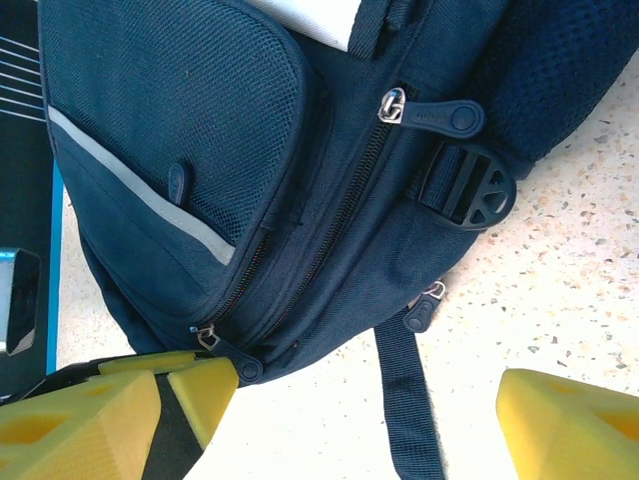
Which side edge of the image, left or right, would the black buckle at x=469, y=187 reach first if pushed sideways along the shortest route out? Right.
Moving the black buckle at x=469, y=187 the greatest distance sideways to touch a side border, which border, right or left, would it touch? Left.
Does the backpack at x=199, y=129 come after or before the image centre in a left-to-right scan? Before.
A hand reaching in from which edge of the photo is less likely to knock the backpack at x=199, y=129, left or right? Right.
